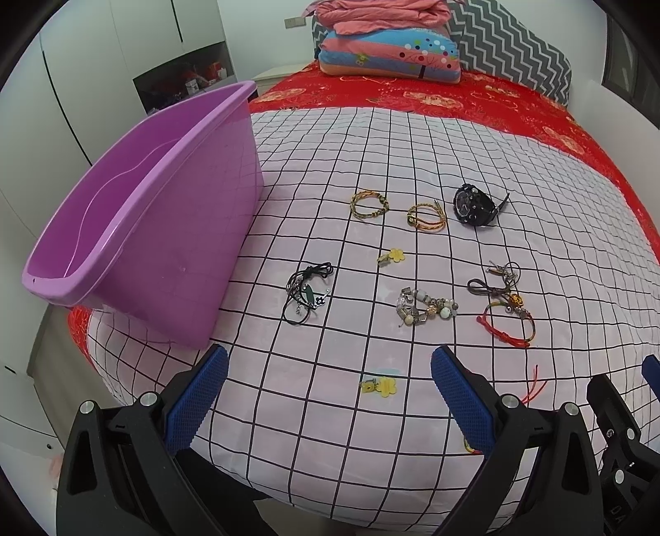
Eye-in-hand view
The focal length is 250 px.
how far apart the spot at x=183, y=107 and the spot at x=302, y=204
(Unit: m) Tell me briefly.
Around 0.275 m, point to point.
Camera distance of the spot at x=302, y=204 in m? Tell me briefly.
Roughly 0.373 m from the viewpoint.
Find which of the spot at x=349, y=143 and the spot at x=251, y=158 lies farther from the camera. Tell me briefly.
The spot at x=349, y=143.
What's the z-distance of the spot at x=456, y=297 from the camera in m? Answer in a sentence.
The depth is 0.271 m.
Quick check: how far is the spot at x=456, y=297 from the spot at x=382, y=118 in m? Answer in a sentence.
That's roughly 0.506 m.
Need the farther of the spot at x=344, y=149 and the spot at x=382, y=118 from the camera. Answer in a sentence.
The spot at x=382, y=118, it's more distant.
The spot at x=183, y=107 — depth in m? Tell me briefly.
Maybe 0.298 m.
